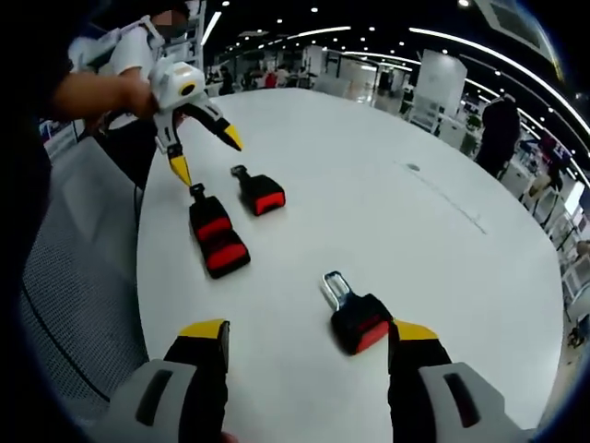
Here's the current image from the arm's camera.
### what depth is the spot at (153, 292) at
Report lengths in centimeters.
Approx. 18.5 cm

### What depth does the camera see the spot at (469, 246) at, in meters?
Approx. 0.263 m

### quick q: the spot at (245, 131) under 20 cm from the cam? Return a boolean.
False

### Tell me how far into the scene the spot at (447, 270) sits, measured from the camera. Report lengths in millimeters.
Approx. 228 mm

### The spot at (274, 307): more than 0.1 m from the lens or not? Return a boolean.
True

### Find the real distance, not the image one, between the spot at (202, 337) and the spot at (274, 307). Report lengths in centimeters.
Approx. 11.9 cm

